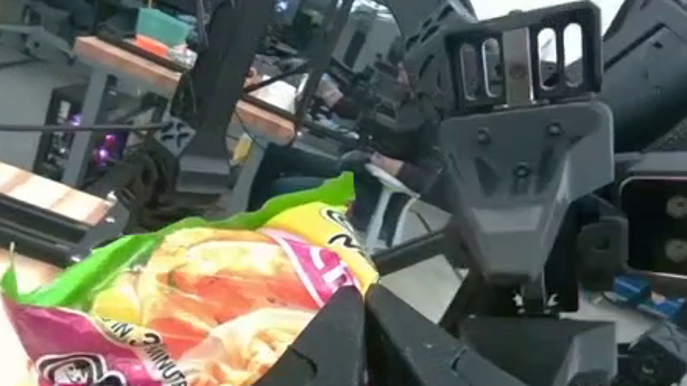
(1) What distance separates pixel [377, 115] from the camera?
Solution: Around 1.72m.
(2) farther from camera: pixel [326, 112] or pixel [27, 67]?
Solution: Pixel [27, 67].
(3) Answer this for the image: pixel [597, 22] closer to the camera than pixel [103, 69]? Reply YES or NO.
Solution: YES.
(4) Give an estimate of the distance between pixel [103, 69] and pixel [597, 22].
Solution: Around 1.81m.
